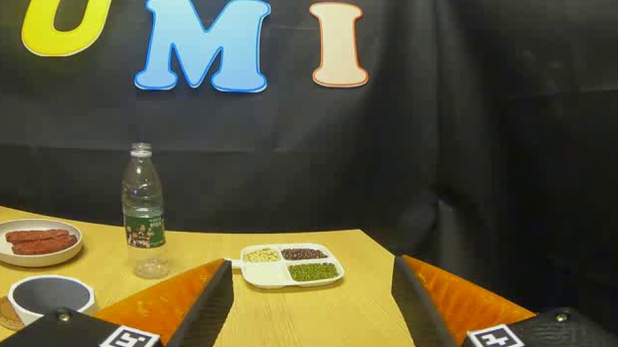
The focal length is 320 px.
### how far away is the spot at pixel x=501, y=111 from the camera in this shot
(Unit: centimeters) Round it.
It's 72 cm away.

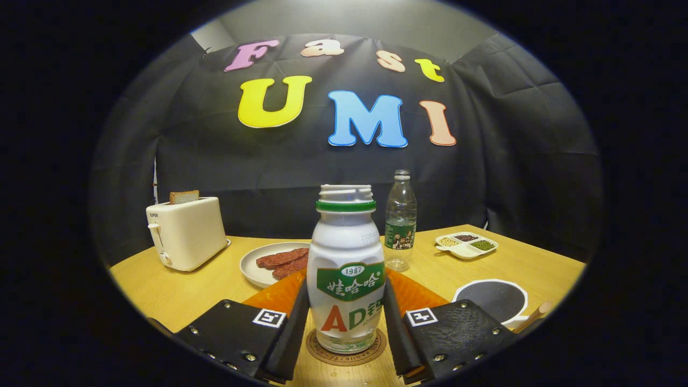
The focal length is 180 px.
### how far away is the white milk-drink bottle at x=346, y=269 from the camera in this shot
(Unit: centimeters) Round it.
It's 10 cm away.

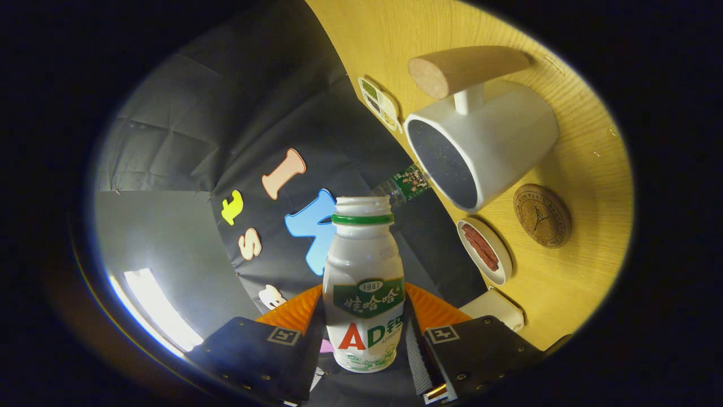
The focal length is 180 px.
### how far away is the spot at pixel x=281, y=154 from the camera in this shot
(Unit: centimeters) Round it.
It's 86 cm away.

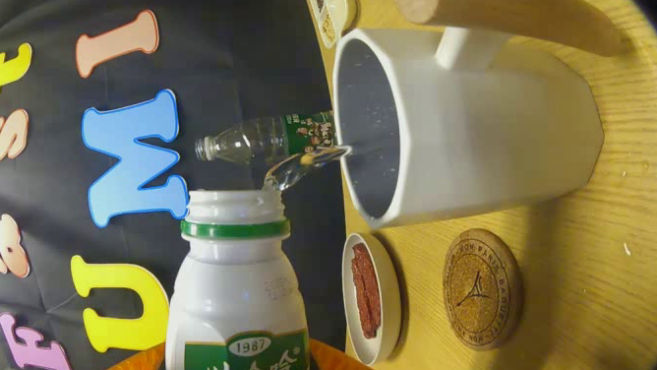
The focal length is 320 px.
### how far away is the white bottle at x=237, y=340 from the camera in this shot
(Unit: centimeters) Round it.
It's 9 cm away.

